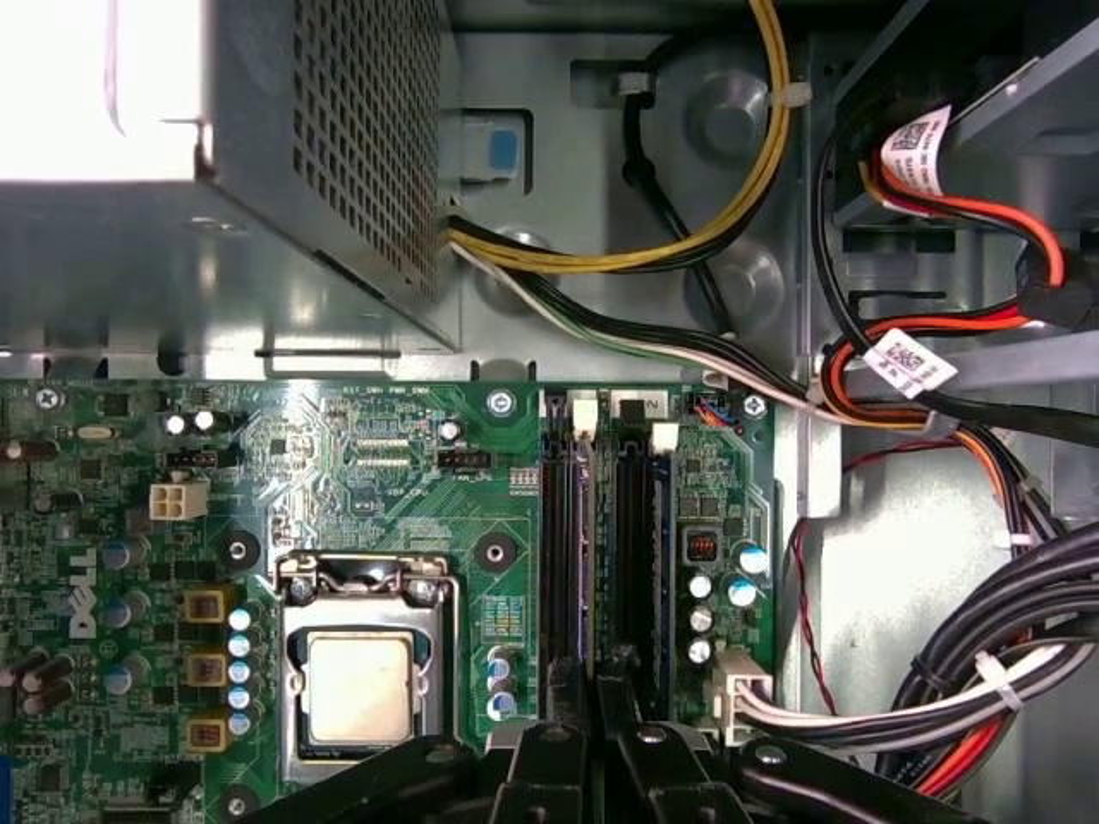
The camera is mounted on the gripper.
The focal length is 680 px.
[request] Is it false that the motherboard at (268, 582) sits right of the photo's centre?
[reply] Yes.
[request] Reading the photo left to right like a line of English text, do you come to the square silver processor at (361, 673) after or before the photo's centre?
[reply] Before.
